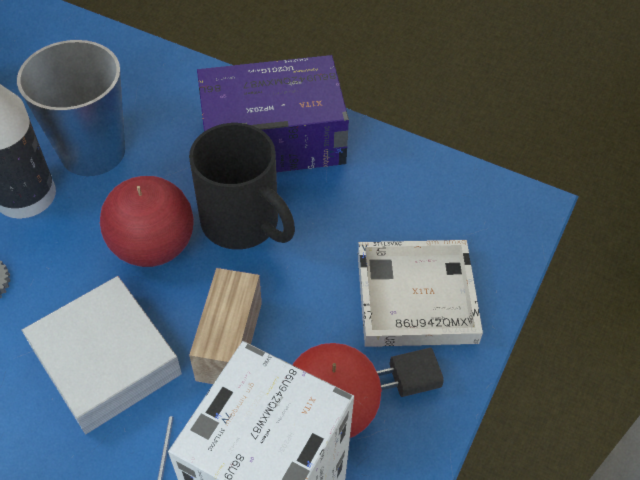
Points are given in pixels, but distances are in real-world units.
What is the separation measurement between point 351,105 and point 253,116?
969 millimetres

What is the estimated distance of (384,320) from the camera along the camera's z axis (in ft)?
2.318

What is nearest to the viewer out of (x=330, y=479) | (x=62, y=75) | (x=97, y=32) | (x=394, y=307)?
(x=330, y=479)

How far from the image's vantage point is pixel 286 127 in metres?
0.757

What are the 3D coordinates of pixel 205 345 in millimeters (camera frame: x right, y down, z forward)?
(-89, 82, 644)

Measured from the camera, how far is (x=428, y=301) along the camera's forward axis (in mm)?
718

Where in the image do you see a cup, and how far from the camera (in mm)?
[75,83], 791 mm

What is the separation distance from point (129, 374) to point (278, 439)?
24.1 centimetres

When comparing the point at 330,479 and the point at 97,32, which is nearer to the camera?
the point at 330,479

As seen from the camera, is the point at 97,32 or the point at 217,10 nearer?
the point at 97,32

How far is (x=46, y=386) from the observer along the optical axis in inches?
26.37

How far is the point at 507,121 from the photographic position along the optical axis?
66.46 inches

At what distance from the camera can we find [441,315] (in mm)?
710

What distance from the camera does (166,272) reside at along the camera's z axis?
0.736m

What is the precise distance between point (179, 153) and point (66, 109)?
0.137 meters

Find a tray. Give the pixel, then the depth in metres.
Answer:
(418, 293), 0.723 metres

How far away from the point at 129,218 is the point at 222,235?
8.9cm

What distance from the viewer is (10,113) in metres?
0.685

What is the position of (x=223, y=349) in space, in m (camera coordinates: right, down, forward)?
(-0.075, 0.085, 0.642)
